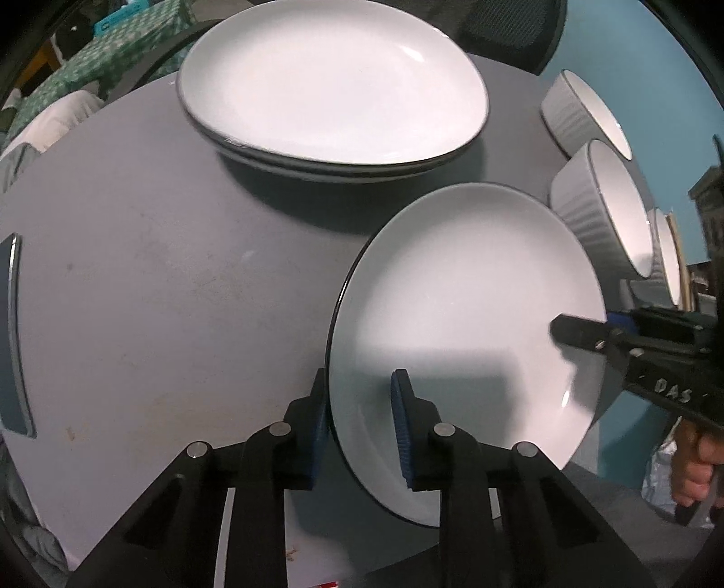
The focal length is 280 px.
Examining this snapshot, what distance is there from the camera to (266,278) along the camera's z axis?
11.2 cm

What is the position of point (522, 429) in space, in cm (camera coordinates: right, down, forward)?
(8.7, 6.8, 12.0)

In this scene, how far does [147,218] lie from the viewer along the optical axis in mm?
101

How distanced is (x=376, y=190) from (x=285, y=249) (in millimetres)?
52

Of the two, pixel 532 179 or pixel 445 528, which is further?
pixel 532 179

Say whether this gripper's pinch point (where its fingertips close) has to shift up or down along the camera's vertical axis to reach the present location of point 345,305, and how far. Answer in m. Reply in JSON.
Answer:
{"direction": "up", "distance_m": 0.034}

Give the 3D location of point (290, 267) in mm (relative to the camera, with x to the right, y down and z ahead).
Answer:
(-30, -15, 115)

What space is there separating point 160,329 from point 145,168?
0.290 feet

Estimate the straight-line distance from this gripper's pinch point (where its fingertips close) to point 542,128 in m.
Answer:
0.252

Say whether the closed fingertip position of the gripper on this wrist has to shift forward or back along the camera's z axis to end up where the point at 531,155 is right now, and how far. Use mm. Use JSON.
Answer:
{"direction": "forward", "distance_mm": 28}

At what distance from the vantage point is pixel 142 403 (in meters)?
0.093

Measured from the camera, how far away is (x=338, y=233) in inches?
4.76

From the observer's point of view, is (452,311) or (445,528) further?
(452,311)

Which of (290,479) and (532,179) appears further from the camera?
(532,179)

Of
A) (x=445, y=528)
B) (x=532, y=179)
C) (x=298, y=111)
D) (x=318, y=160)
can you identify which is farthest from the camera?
(x=532, y=179)

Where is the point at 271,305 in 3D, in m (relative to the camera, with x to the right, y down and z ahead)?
(-0.038, 0.001, 0.112)

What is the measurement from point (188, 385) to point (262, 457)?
0.210 ft

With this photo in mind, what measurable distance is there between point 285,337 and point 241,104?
113mm

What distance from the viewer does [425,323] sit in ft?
0.371

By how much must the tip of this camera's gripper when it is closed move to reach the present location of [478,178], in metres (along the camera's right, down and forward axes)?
(0.070, -0.109, 0.012)

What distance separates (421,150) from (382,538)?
0.626 ft

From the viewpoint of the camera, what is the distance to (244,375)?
0.349 ft

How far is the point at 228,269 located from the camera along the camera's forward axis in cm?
10.9

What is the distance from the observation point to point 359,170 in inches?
3.67

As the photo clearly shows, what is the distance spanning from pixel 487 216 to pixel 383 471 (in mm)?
116

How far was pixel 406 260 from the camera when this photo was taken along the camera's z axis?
0.107 meters

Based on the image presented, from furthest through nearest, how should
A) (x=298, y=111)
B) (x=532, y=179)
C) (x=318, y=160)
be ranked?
1. (x=532, y=179)
2. (x=298, y=111)
3. (x=318, y=160)
